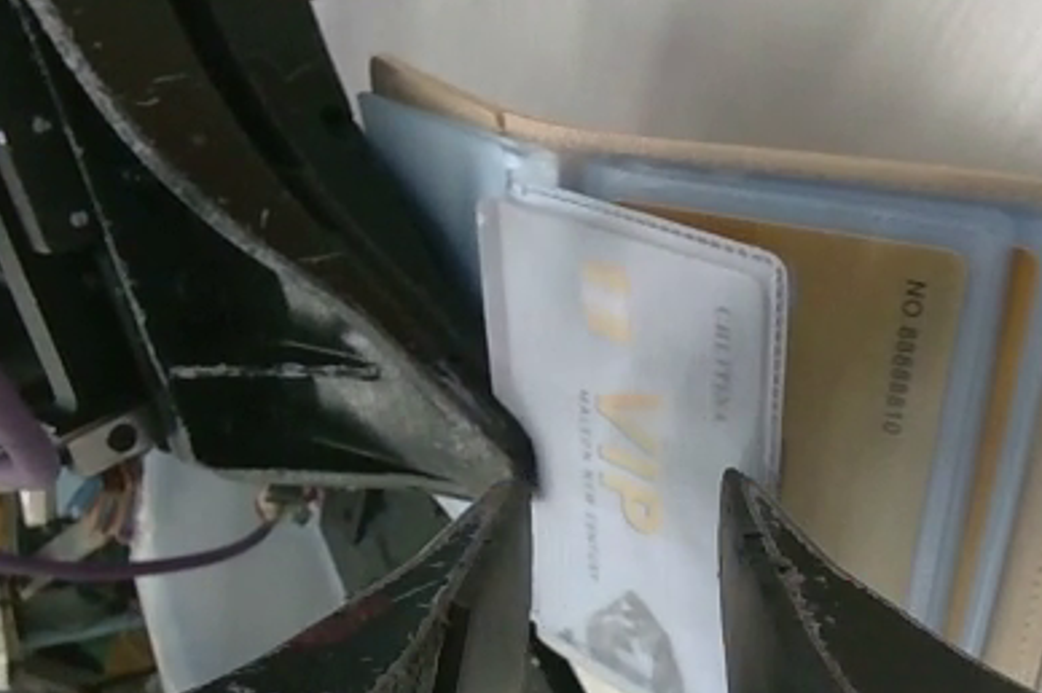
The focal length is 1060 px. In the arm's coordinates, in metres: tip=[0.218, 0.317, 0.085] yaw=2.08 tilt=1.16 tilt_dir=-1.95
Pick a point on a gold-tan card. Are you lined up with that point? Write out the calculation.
Gold-tan card: pixel (879, 380)
Where the gripper would land, going straight down: (810, 477)
Gap right in the image: about 0.010 m
Gap up in the image: about 0.016 m
Image right, in the arm's axes = (cos(yaw), sin(yaw)) = (cos(2.08), sin(2.08)) = (-0.487, 0.873)
Image up, in the arm's axes = (-sin(yaw), cos(yaw)) = (-0.873, -0.487)
Move = gap right * image right + gap up * image up = 0.010 * (-0.487, 0.873) + 0.016 * (-0.873, -0.487) = (-0.019, 0.001) m
Goal = tip + move = (0.218, 0.317) + (-0.019, 0.001) = (0.199, 0.318) m
Length of the move = sqrt((-0.019)^2 + 0.001^2) = 0.019 m
Lined up (within 0.02 m)? 0.019 < 0.02, so yes
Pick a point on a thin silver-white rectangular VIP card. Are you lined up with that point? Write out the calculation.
Thin silver-white rectangular VIP card: pixel (648, 396)
Where the gripper would land, going straight down: (810, 477)
Gap right in the image: about -0.007 m
Gap up in the image: about 0.014 m
Image right, in the arm's axes = (cos(yaw), sin(yaw)) = (cos(2.08), sin(2.08)) = (-0.487, 0.873)
Image up, in the arm's axes = (-sin(yaw), cos(yaw)) = (-0.873, -0.487)
Move = gap right * image right + gap up * image up = -0.007 * (-0.487, 0.873) + 0.014 * (-0.873, -0.487) = (-0.009, -0.013) m
Goal = tip + move = (0.218, 0.317) + (-0.009, -0.013) = (0.209, 0.304) m
Length of the move = sqrt((-0.009)^2 + (-0.013)^2) = 0.016 m
Lined up (within 0.02 m)? 0.016 < 0.02, so yes
